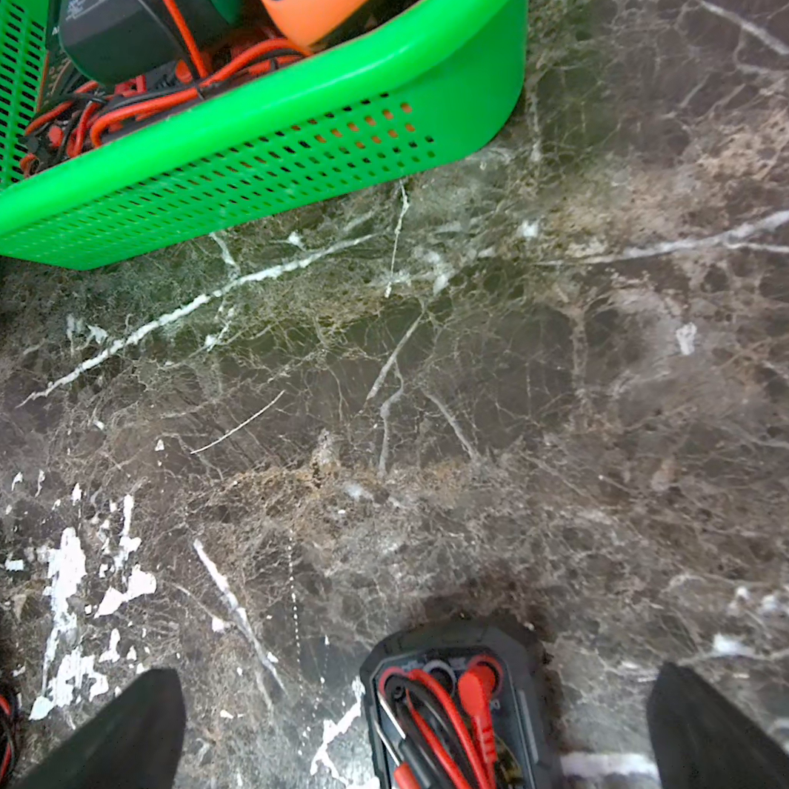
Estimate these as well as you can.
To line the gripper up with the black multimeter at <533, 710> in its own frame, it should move 1.5 in right and 2.6 in down.
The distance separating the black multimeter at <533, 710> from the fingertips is 3.4 in.
